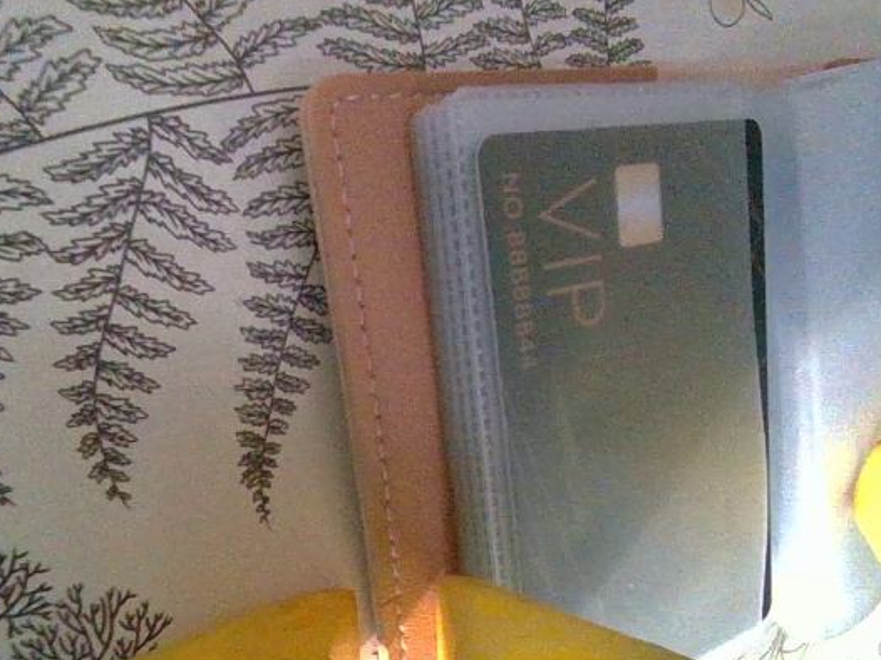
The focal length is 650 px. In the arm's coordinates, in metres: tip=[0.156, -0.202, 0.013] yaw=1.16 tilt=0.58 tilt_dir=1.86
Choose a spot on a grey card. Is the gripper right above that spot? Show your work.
Grey card: at (628, 372)
Where the gripper would land: (395, 611)
Offset right in the picture ≈ 0.031 m
Offset up in the picture ≈ 0.033 m
Picture right, in the arm's axes = (cos(yaw), sin(yaw)) = (cos(1.16), sin(1.16)) = (0.399, 0.917)
Picture up, in the arm's axes = (-sin(yaw), cos(yaw)) = (-0.917, 0.399)
Move = offset right × picture right + offset up × picture up = 0.031 × (0.399, 0.917) + 0.033 × (-0.917, 0.399) = (-0.018, 0.042) m
New position = tip + move = (0.156, -0.202) + (-0.018, 0.042) = (0.138, -0.160) m
Length of the move = √((-0.018)² + 0.042²) = 0.046 m
Lined up (within 0.02 m)? 0.046 ≥ 0.02, so no
